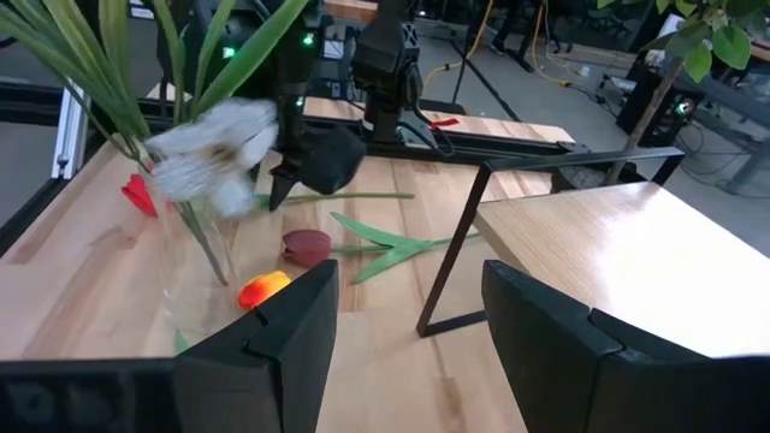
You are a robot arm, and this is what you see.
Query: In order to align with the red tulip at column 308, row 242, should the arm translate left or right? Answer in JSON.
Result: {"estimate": "left"}
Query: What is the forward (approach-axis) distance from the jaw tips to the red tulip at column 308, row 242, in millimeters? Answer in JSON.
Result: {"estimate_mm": 248}
